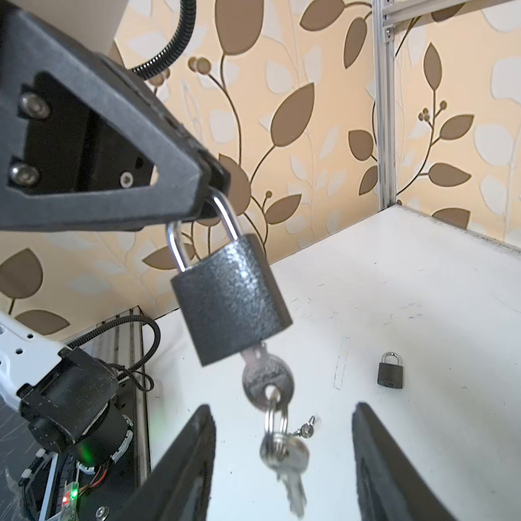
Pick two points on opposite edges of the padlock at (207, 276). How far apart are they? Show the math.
True size: about 3.0 cm
Opposite edges: (174, 290), (264, 254)
Size in the image = sqrt((264 - 174)^2 + (290 - 254)^2) = 97 px
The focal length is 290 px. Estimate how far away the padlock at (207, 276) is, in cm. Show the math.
Depth = focal length * true size / size in the image = 290 * 3.0 / 97 = 9.0 cm
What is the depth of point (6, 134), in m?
0.095
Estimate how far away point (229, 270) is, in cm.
8.5
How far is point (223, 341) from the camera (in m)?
0.086
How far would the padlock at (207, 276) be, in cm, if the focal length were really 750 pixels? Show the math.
Depth = focal length * true size / size in the image = 750 * 3.0 / 97 = 23.2 cm
